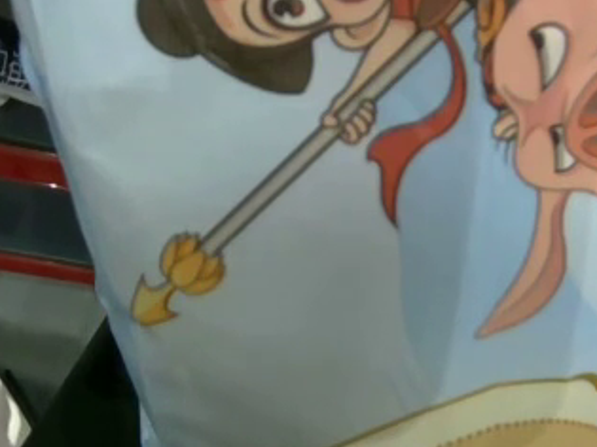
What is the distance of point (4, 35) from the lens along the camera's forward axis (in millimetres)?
573

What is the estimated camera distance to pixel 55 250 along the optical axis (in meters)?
0.978

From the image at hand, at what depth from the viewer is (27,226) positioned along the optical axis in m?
0.974

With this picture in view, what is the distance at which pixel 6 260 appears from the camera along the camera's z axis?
3.170ft
